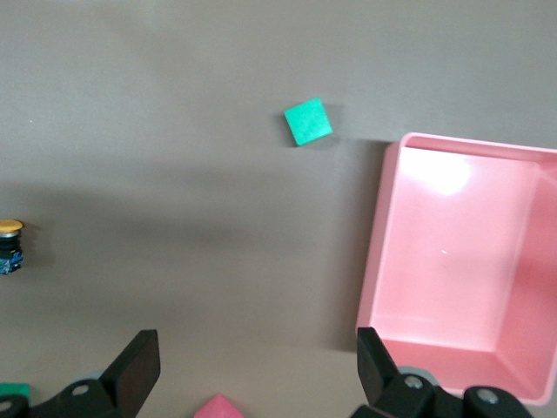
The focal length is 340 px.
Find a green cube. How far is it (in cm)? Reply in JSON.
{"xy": [306, 117], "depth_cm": 43.4}
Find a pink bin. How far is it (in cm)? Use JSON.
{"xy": [459, 300], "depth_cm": 51.6}
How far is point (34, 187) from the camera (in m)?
0.52
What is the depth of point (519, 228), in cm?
49.2
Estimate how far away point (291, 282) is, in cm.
52.3
